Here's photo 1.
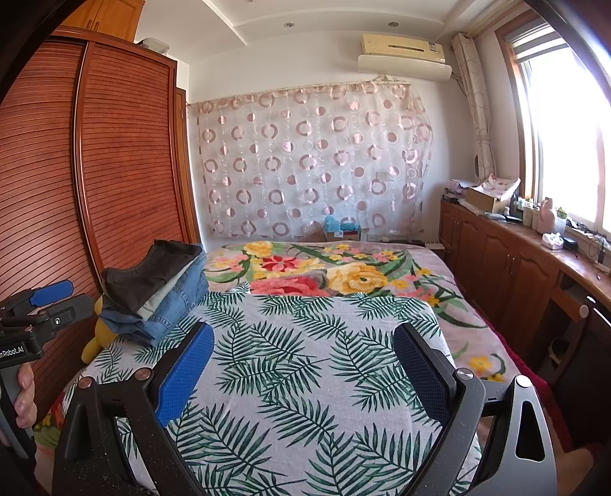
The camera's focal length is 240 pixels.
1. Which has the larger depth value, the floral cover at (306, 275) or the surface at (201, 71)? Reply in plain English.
That would be the surface at (201, 71).
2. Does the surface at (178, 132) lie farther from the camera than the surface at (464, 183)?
No.
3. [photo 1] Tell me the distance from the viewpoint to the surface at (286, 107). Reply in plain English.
The surface at (286, 107) sits about 6ft away.
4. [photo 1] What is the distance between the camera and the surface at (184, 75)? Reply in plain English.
5ft, roughly.
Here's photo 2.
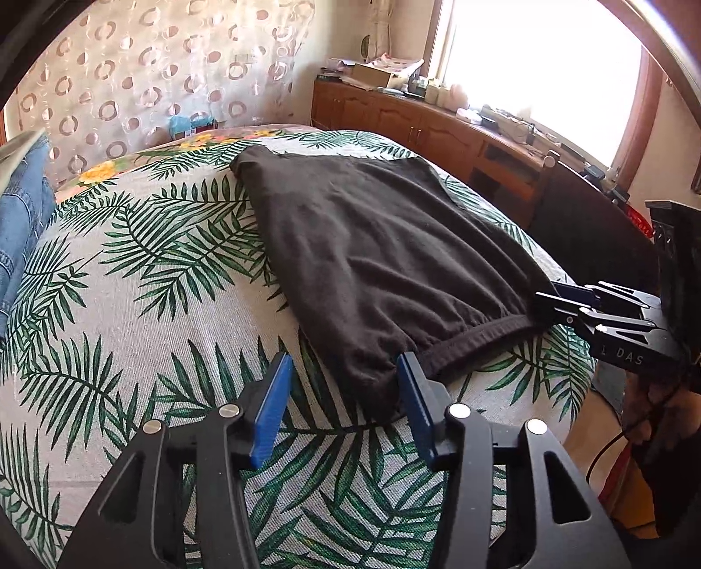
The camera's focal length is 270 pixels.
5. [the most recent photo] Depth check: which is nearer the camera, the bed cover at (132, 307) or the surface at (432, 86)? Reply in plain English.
I'd say the bed cover at (132, 307).
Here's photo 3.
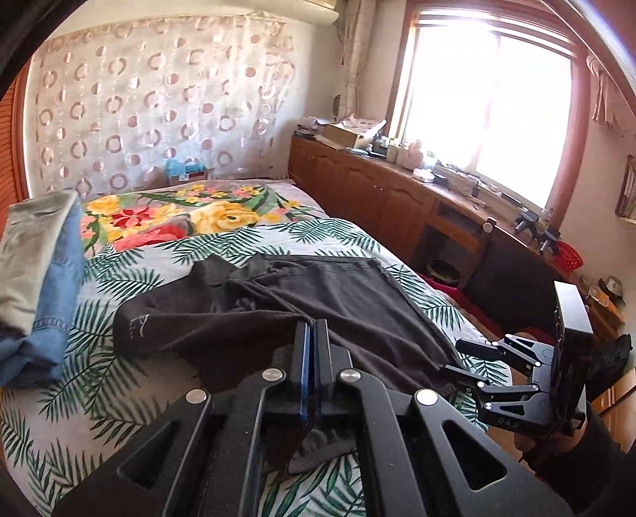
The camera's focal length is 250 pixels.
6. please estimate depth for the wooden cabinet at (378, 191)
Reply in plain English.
Looks like 5ft.
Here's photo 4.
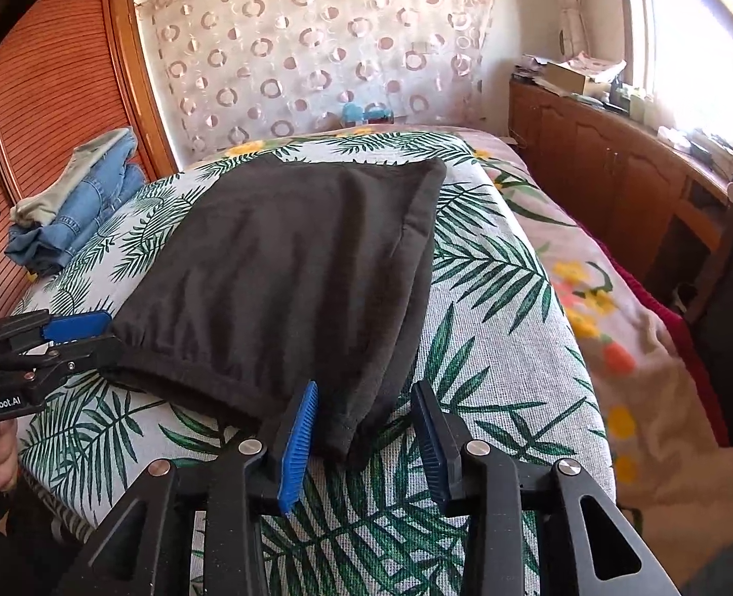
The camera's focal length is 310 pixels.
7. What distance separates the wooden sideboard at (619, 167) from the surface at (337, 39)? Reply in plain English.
6ft
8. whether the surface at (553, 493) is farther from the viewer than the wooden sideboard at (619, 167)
No.
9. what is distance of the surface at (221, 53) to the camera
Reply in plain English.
Roughly 5ft.
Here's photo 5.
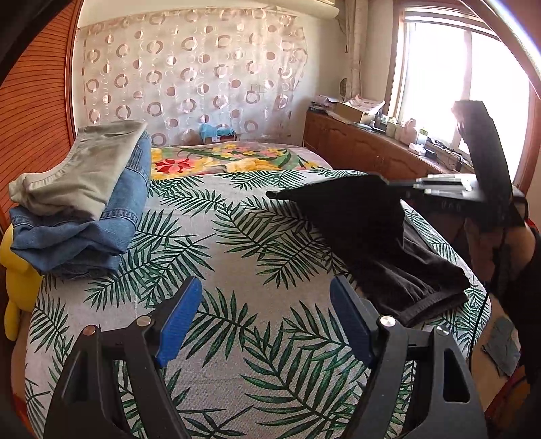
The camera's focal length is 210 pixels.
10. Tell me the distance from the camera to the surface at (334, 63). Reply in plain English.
Close to 6ft.
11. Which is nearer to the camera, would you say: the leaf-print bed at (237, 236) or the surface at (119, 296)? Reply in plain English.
the surface at (119, 296)
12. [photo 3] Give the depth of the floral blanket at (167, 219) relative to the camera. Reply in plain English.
Approximately 3ft.
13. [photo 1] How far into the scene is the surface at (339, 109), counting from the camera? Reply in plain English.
Maybe 6ft.
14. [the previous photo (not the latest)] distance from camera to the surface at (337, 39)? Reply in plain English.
Its depth is about 5ft.
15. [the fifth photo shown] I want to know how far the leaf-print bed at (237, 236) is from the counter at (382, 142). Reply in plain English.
Straight line: 5ft.
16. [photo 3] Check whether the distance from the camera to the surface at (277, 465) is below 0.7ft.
Yes.
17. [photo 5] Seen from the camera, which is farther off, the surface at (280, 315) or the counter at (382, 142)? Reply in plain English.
I think the counter at (382, 142).
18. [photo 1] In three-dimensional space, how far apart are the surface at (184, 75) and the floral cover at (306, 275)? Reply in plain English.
Roughly 8ft in a straight line.
